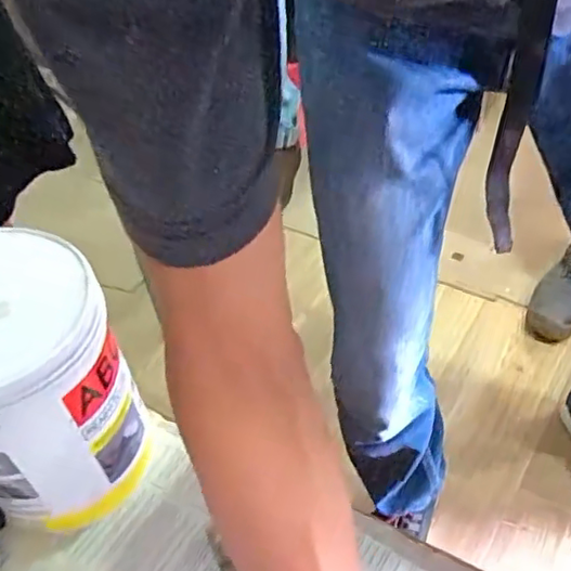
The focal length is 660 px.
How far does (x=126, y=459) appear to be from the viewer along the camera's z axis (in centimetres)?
57.8

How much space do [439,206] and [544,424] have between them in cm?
67.4

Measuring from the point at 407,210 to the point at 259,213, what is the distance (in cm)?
30.1

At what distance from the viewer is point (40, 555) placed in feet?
1.861

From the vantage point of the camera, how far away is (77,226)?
1.393 m

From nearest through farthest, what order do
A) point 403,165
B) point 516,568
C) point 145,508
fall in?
point 403,165 → point 145,508 → point 516,568

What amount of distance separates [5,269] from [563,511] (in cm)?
84.7

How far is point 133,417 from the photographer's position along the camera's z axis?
0.588 meters

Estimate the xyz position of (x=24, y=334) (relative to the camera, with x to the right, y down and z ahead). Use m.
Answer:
(-0.185, 0.038, 0.486)

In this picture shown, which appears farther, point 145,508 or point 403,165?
point 145,508

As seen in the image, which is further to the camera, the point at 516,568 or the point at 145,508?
the point at 516,568

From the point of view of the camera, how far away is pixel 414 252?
21.97 inches

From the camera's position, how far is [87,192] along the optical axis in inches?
56.23

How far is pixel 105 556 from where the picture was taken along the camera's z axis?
56.5cm

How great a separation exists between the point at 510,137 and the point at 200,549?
42.3 centimetres

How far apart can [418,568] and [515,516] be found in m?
0.514

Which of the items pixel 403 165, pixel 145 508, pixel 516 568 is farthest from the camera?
pixel 516 568

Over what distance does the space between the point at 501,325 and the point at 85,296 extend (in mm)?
944

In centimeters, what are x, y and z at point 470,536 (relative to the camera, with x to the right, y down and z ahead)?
(28.5, 38.4, 93.6)

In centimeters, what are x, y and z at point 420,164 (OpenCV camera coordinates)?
(11.0, -9.3, 54.3)

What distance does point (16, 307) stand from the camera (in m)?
0.498

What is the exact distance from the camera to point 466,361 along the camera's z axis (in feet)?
3.987
